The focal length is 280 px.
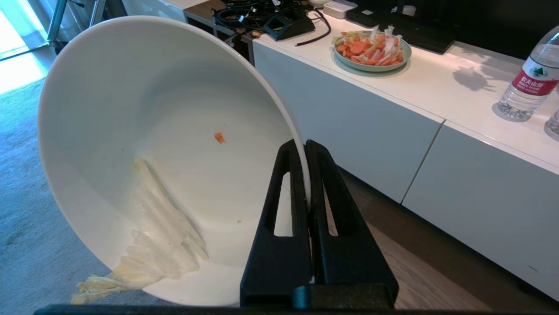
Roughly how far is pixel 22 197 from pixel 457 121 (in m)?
1.341

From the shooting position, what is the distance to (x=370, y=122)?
0.699 meters

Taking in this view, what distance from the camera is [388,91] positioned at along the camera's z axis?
25.50 inches

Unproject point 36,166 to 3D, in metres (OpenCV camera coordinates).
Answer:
(-0.938, 0.021, 1.084)

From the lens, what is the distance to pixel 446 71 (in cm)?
69.7

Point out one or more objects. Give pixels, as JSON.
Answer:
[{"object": "scrap", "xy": [152, 245]}, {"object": "bowl", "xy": [144, 131]}]

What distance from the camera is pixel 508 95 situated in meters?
0.562

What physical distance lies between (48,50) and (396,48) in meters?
2.000

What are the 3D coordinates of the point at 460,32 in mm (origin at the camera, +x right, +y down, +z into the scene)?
(501, -355, 779)

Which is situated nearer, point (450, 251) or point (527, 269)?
point (527, 269)

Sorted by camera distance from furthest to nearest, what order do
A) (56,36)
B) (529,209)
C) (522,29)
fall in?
(56,36)
(522,29)
(529,209)

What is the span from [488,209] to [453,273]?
0.876ft

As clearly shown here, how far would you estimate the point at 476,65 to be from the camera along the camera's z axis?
2.321ft

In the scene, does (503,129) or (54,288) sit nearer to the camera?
(503,129)

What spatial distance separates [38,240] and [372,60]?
1104 millimetres

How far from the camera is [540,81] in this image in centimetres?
50.6

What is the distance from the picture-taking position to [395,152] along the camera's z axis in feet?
2.301

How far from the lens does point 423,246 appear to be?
0.832 meters
